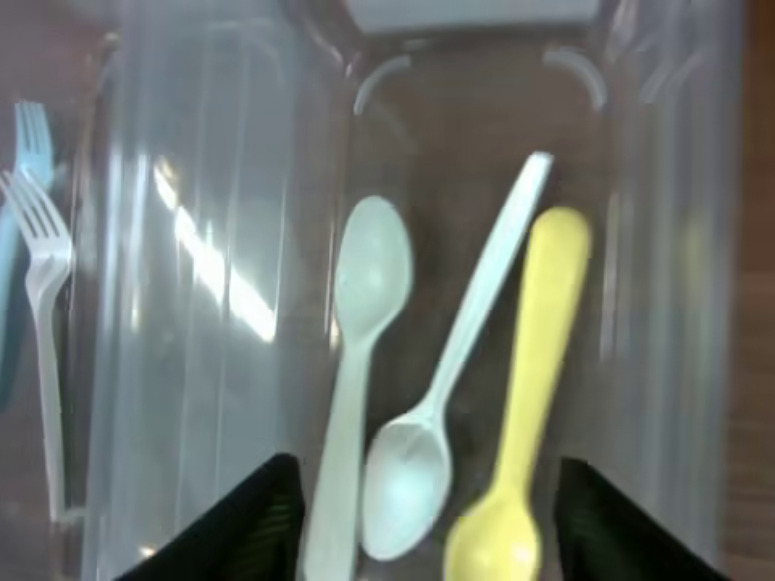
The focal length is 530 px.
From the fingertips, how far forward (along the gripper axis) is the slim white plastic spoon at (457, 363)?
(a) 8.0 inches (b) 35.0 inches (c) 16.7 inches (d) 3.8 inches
(d) 3.8 inches
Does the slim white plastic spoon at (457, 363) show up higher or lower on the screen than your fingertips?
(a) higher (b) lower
(a) higher
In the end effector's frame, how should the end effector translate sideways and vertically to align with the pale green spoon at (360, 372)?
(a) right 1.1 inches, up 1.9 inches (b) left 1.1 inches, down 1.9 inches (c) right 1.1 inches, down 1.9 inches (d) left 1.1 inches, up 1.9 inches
(b) left 1.1 inches, down 1.9 inches
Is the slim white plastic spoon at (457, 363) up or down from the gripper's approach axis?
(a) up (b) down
(b) down
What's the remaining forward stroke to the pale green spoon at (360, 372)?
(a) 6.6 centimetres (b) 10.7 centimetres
(b) 10.7 centimetres
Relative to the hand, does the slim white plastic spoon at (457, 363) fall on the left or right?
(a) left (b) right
(b) right
